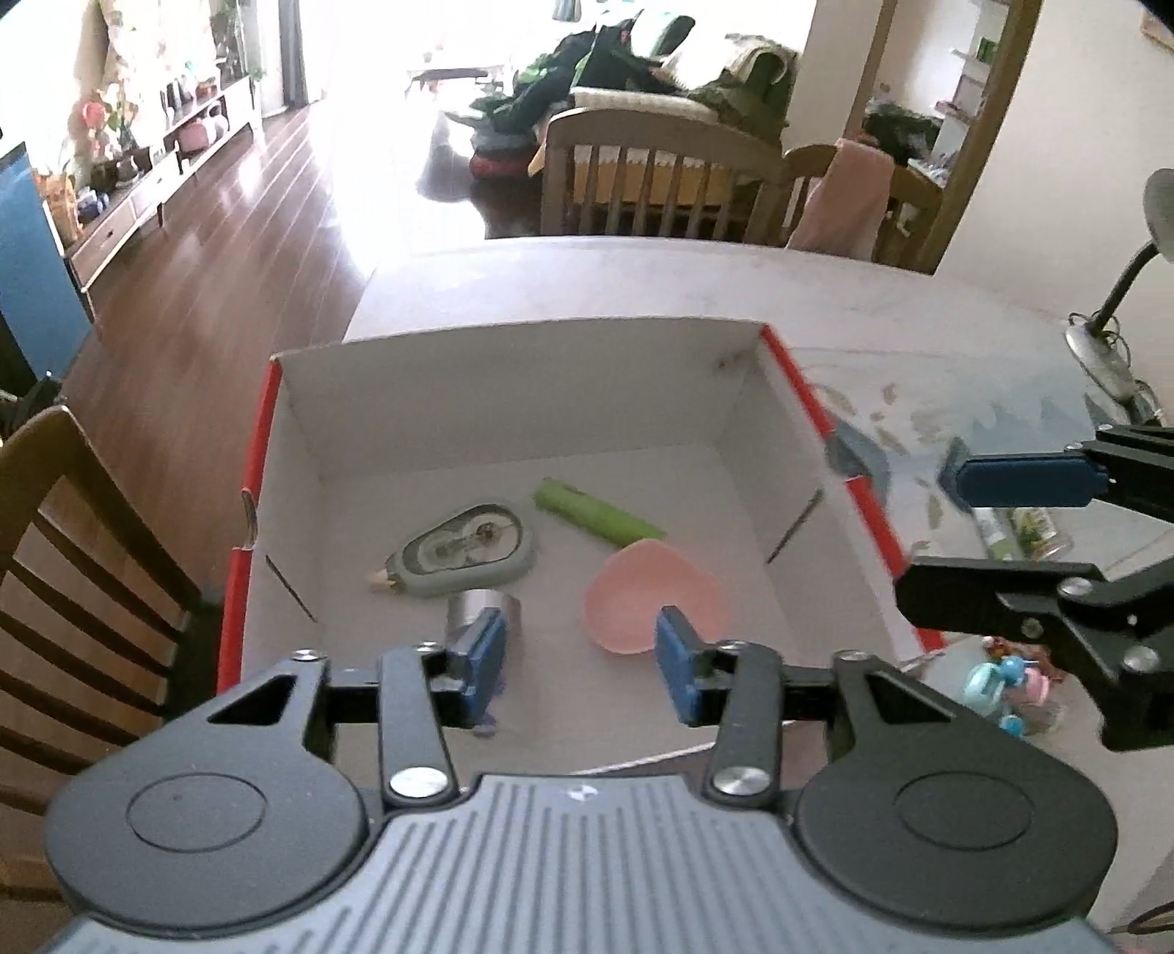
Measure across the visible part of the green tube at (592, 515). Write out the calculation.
Real span ≈ 6.9 cm
Endpoints: (537, 490), (642, 539)
Span in pixels = √((642 − 537)² + (539 − 490)²) = 116 px
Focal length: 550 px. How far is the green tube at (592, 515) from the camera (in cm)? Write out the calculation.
Depth = focal length × real span ÷ span in pixels = 550 × 6.9 ÷ 116 = 32.7 cm
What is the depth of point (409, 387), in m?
0.290
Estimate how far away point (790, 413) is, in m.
0.286
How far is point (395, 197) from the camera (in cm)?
212.0
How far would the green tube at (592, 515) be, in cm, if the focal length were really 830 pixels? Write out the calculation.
Depth = focal length × real span ÷ span in pixels = 830 × 6.9 ÷ 116 = 49.4 cm
